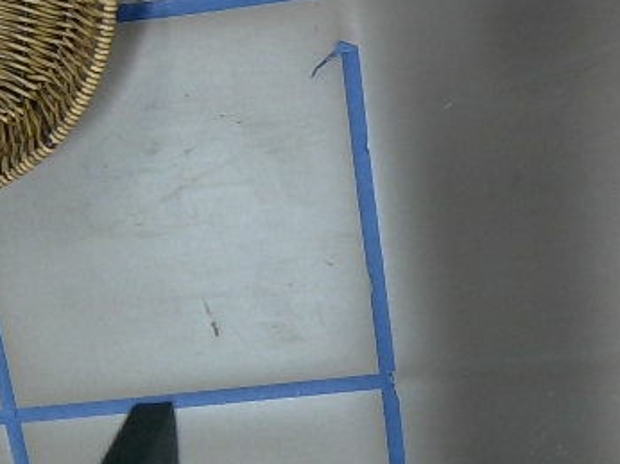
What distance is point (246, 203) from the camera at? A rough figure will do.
19 in.
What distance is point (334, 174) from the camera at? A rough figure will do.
19 in.
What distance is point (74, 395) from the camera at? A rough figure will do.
22 in.
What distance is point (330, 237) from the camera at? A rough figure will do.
20 in.
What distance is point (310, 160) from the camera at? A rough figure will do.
19 in.
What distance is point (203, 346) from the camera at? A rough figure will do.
21 in.
